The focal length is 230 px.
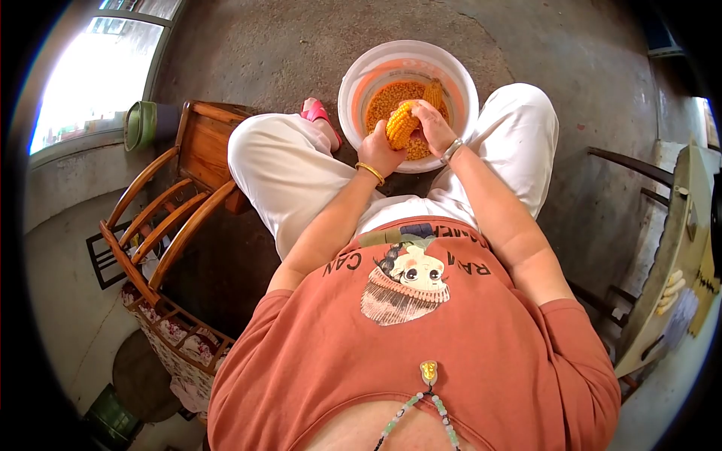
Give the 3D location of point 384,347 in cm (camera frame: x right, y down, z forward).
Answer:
(0.7, 10.5, 18.5)

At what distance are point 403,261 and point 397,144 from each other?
24.4 cm

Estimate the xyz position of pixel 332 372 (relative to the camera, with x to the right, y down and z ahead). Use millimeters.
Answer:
(-36, 119, 162)

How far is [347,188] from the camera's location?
1.342 feet

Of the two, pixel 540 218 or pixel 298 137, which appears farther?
pixel 540 218

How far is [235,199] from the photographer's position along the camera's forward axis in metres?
0.57

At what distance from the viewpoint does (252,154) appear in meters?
0.34

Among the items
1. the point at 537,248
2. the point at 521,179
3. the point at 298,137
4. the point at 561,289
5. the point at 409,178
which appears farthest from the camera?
the point at 409,178

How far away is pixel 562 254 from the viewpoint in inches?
33.18

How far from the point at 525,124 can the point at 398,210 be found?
26.9cm

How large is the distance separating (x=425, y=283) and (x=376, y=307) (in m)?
0.06

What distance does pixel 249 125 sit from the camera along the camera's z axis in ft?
1.12

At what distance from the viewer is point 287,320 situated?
22.6 centimetres

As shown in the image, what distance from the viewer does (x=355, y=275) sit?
267 mm

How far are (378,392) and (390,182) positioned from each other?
751 millimetres

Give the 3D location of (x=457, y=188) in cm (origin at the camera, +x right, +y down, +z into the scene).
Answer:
(15.4, -7.8, 42.0)

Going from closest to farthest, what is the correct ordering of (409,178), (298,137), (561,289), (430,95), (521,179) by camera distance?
(561,289)
(521,179)
(298,137)
(430,95)
(409,178)

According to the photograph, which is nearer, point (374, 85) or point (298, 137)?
point (298, 137)

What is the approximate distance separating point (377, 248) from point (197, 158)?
67.7cm

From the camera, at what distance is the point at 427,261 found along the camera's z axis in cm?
26.5

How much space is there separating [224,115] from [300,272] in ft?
1.72

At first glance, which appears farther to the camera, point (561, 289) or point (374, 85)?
point (374, 85)

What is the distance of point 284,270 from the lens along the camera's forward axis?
0.33 metres
